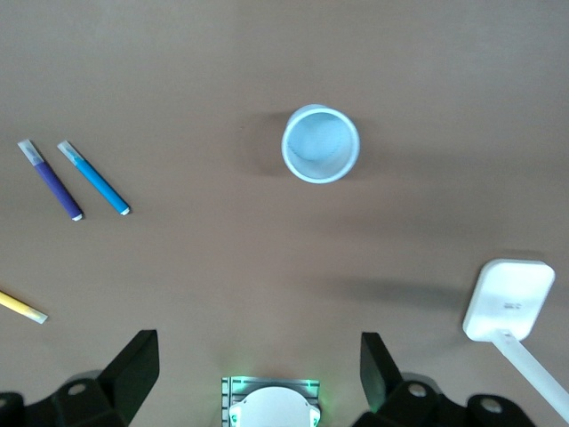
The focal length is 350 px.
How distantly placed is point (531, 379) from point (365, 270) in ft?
0.969

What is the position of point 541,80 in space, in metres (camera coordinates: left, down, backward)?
(-0.353, -0.186, -0.471)

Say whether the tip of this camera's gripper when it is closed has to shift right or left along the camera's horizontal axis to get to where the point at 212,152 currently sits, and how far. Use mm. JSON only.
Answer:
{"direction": "left", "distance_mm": 98}

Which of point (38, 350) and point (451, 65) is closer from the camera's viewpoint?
point (451, 65)

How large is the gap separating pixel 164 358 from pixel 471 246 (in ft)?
1.955

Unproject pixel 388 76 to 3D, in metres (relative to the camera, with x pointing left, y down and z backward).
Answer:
(-0.138, -0.188, -0.467)

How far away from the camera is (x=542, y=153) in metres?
0.511

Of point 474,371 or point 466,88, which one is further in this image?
point 474,371

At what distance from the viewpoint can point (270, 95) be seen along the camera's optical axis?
47.6 cm

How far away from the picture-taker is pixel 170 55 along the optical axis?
454 mm

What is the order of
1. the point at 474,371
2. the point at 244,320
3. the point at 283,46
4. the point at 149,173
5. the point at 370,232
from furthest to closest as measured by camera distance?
1. the point at 474,371
2. the point at 244,320
3. the point at 370,232
4. the point at 149,173
5. the point at 283,46

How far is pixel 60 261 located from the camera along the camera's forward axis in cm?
57.7

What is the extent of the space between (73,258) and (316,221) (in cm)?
41.1

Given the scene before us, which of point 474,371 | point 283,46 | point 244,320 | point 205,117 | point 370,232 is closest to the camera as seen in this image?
point 283,46

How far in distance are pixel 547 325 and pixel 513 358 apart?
14.0 centimetres

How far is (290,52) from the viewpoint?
1.491ft

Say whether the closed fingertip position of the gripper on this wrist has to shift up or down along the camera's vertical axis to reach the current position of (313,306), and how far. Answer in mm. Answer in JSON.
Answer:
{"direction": "down", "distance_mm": 104}

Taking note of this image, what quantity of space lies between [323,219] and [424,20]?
12.04 inches

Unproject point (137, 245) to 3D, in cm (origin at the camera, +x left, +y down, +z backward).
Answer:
(24.6, 5.0, -56.5)

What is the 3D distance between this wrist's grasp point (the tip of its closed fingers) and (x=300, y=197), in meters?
0.383

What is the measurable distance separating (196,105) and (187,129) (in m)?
0.037

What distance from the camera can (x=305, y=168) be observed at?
455 millimetres

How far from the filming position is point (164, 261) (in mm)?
577

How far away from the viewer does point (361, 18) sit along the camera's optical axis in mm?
440

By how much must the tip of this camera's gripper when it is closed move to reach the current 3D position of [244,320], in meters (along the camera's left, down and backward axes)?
(0.065, 0.133, -0.464)

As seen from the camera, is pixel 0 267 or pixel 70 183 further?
pixel 0 267

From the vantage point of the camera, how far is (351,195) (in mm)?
535
